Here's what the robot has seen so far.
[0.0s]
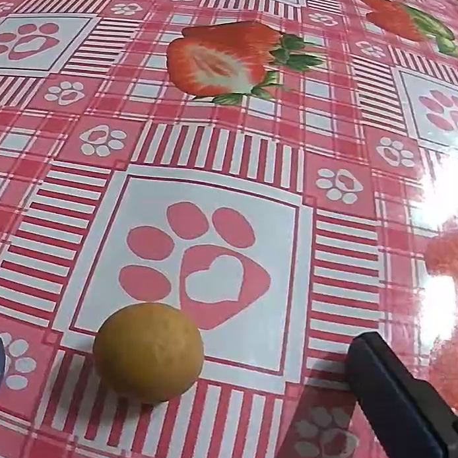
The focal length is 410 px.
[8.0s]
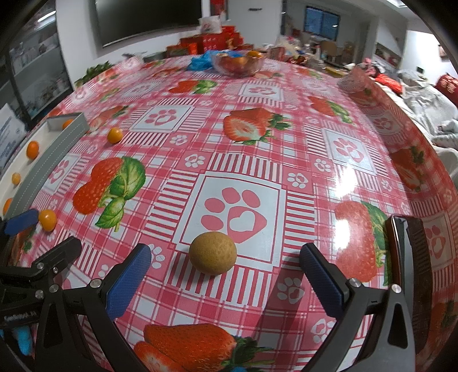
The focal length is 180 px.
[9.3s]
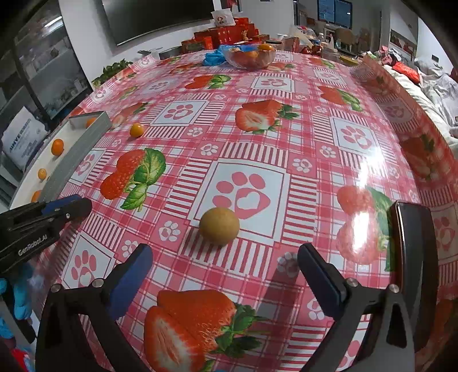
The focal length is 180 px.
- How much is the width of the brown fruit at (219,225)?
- 2.6 centimeters.
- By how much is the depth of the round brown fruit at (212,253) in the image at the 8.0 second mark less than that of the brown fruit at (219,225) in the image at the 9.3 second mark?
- 2.1 centimeters.
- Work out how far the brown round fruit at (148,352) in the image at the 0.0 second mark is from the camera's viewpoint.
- 9.0 centimeters.
